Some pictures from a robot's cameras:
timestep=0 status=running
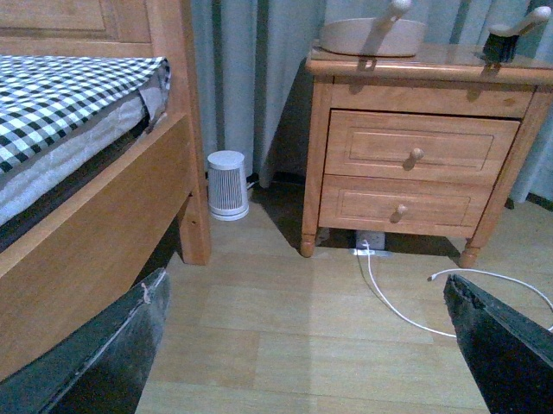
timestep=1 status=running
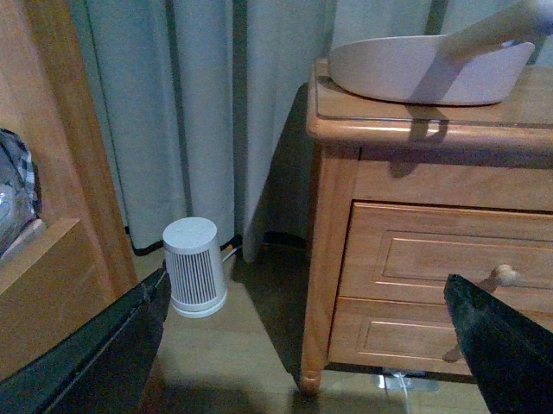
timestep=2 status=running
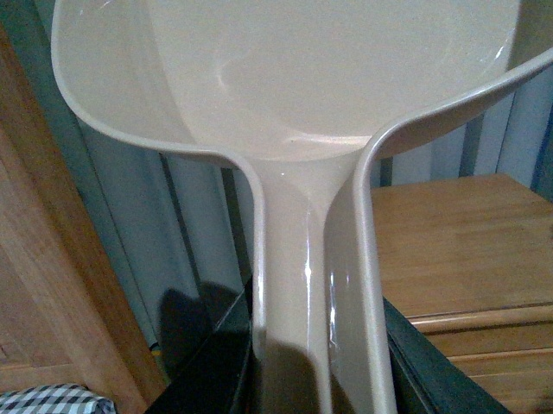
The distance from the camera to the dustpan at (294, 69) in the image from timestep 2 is 0.173 metres.
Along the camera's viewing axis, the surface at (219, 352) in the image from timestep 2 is 0.069 metres out.
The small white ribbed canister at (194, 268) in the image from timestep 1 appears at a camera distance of 0.713 metres.
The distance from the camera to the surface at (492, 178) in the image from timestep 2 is 0.782 metres.
